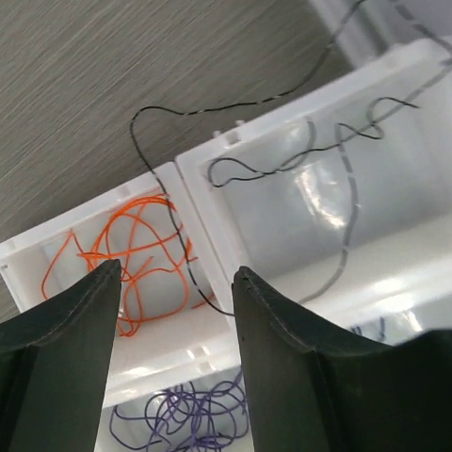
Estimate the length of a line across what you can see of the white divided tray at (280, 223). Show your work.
Real size ≈ 12.9 cm
Edges: (312, 93), (405, 308)
Size in the image = √((405 - 312)² + (308 - 93)²) = 234 px
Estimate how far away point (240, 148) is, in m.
0.213
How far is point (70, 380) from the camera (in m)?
0.082
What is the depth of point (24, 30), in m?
0.303
